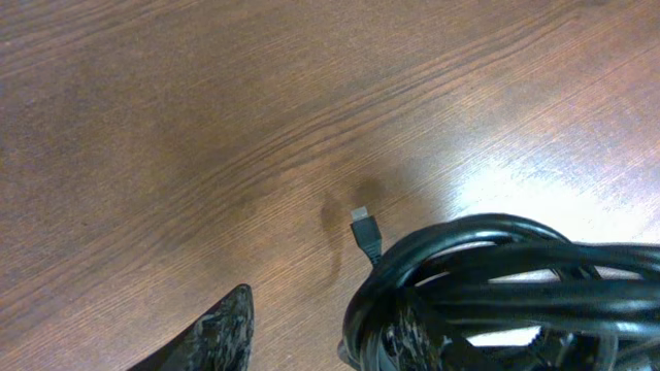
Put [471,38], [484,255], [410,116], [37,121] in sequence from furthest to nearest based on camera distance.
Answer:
[471,38] → [410,116] → [37,121] → [484,255]

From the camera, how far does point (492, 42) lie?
0.35 m

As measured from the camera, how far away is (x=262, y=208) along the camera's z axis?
0.929 feet

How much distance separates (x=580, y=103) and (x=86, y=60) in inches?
19.11

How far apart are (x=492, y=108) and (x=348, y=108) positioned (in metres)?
0.16

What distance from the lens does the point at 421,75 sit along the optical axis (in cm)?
32.6

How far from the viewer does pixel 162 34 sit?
0.890 feet

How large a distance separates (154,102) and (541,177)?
38.2cm

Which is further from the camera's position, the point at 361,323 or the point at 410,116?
the point at 410,116

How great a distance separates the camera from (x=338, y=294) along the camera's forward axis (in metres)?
0.29

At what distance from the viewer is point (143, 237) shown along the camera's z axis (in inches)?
10.24

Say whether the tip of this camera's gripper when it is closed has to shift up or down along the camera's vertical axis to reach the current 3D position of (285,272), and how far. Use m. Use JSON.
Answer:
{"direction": "down", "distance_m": 0.040}

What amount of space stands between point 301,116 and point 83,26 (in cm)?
18.3

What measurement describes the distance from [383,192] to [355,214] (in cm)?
3.5

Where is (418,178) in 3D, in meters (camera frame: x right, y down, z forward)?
(0.083, -0.007, 0.320)

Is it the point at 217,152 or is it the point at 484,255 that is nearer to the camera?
the point at 484,255

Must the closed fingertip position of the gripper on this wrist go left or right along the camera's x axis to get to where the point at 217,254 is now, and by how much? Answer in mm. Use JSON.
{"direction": "left", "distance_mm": 92}

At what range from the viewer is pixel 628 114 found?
1.283ft

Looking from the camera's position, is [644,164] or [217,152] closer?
[217,152]

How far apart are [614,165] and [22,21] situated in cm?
58.1

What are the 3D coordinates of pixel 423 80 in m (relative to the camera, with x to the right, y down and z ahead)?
(0.090, -0.103, 0.327)

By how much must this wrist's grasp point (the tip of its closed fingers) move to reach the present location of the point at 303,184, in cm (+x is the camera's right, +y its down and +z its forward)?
(-2.3, -3.5, 19.8)

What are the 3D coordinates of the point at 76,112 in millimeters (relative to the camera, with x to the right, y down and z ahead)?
(-194, -56, 254)

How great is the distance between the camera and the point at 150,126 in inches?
10.45

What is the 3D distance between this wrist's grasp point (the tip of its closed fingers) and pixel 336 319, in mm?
215

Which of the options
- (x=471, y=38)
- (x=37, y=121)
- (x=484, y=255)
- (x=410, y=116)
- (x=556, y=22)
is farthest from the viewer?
(x=556, y=22)

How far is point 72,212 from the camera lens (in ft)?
0.82
